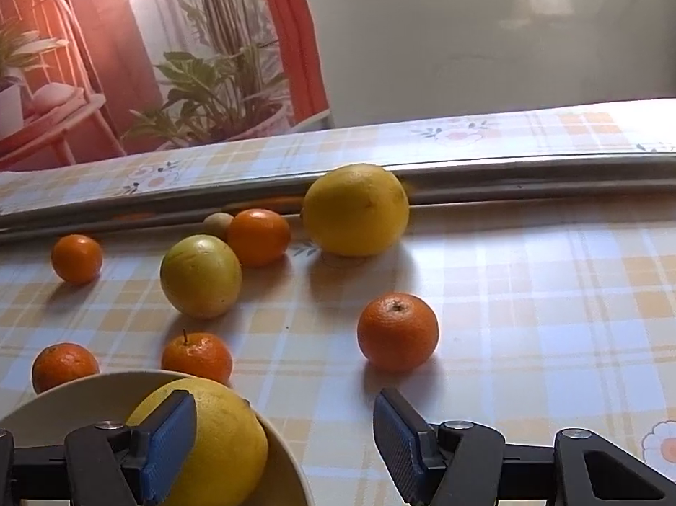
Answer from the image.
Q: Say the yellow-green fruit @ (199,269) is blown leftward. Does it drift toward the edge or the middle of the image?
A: The edge
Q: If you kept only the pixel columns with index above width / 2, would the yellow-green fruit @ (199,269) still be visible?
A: No
